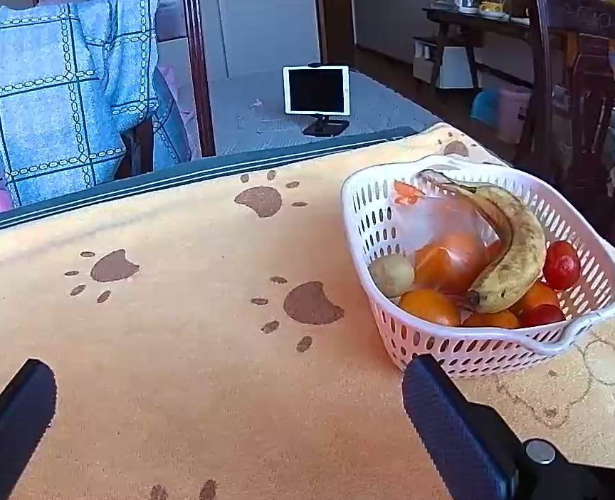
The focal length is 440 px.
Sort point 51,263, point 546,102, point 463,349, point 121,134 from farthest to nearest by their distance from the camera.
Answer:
point 546,102
point 121,134
point 51,263
point 463,349

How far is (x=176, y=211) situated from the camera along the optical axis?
15.33 inches

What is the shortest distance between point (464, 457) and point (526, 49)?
3.080 m

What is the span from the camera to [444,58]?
300.0 cm

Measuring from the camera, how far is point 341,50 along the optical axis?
434.0cm

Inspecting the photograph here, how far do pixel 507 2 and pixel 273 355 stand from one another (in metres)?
2.875

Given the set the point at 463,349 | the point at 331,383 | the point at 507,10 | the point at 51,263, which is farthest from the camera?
the point at 507,10

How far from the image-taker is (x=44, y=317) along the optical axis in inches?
11.07

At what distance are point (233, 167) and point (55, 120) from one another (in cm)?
31.4

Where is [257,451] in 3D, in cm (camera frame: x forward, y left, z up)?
(21.2, 2.3, -10.5)

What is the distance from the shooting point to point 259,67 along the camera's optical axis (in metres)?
3.514

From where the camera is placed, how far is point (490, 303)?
223 millimetres

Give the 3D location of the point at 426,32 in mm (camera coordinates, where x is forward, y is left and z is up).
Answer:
(3386, -1104, 1848)

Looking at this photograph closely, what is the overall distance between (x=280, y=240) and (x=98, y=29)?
533 mm

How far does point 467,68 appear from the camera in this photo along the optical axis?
3.059 m

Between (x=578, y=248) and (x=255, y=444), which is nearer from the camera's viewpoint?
(x=255, y=444)

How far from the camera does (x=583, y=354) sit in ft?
0.838

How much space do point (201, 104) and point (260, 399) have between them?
2.072 ft

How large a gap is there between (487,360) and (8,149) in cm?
62.8

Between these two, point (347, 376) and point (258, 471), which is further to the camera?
point (347, 376)

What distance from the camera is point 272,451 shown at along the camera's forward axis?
21.2 centimetres

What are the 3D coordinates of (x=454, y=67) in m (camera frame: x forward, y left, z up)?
(3.049, -1.181, 1.371)

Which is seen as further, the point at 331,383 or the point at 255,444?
the point at 331,383
